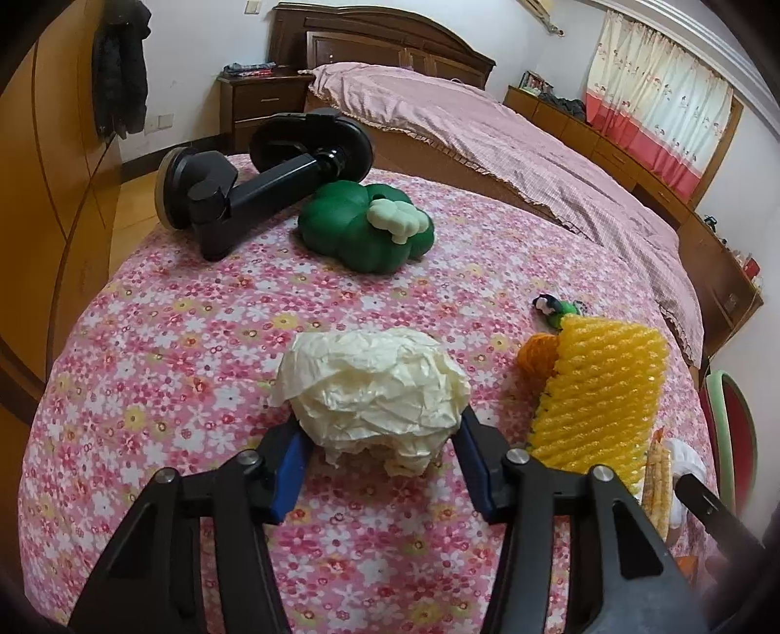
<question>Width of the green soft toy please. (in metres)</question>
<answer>0.085</answer>
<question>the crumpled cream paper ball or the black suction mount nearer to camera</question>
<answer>crumpled cream paper ball</answer>
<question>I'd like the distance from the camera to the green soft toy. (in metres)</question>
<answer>0.172</answer>
